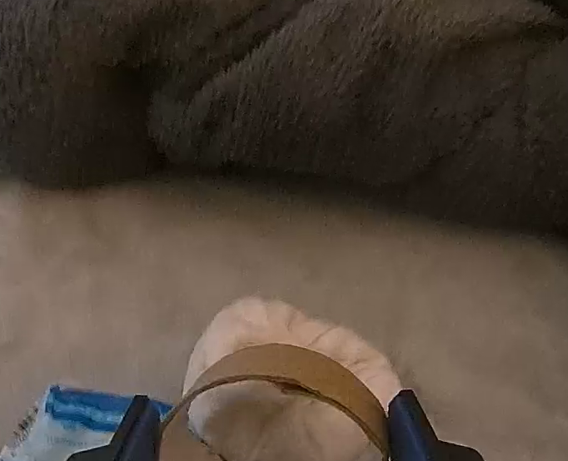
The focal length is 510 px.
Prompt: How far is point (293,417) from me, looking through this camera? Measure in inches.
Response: 5.0

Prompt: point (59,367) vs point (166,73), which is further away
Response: point (166,73)

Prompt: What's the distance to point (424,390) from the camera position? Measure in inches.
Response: 6.9

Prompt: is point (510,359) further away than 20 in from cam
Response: No.

